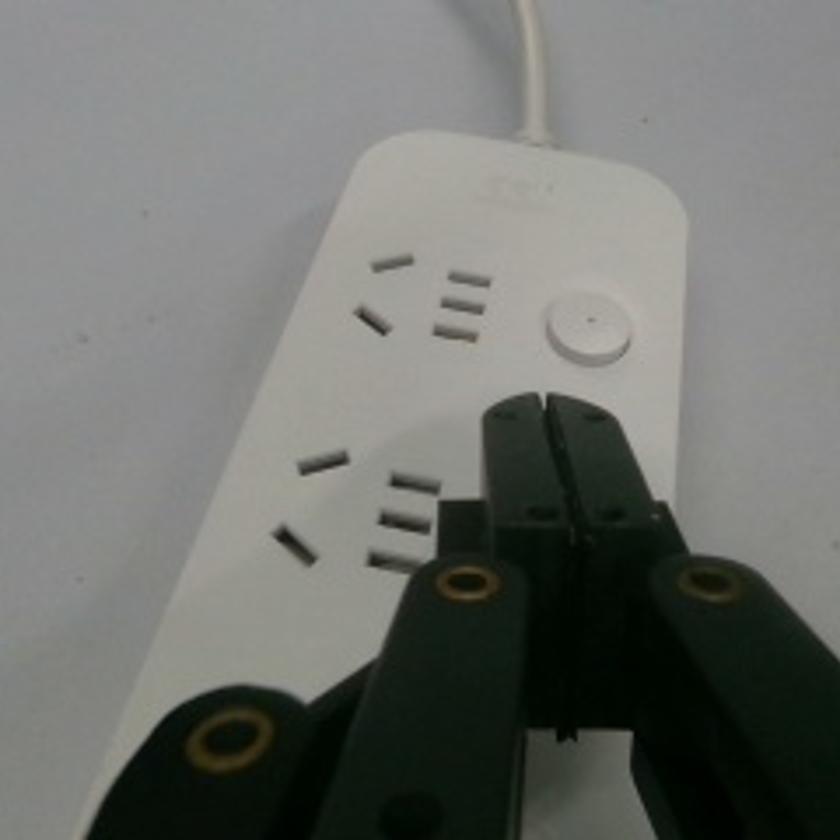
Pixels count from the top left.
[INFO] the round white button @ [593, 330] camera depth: 5 inches
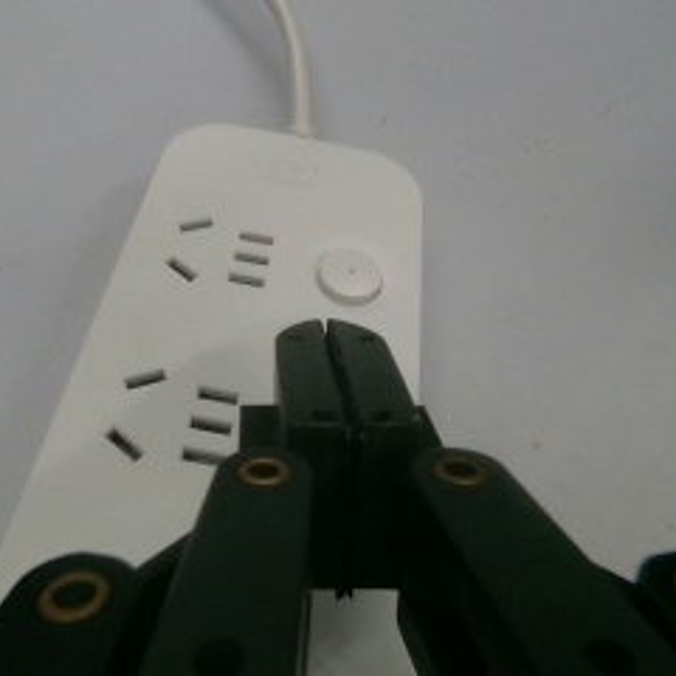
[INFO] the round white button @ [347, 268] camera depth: 5 inches
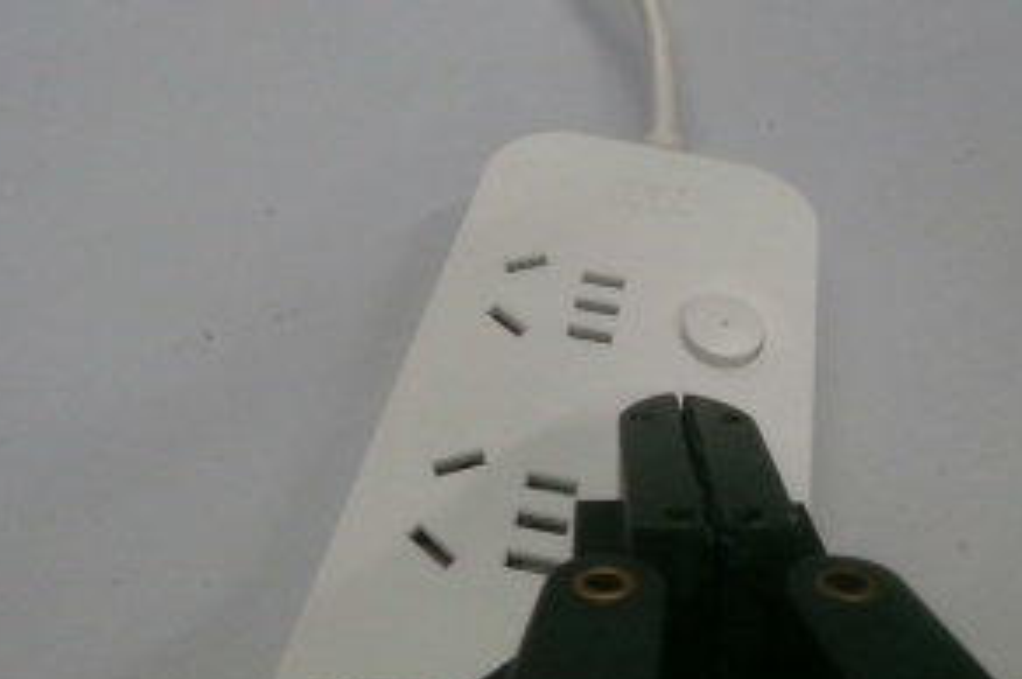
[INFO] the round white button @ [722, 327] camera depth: 5 inches
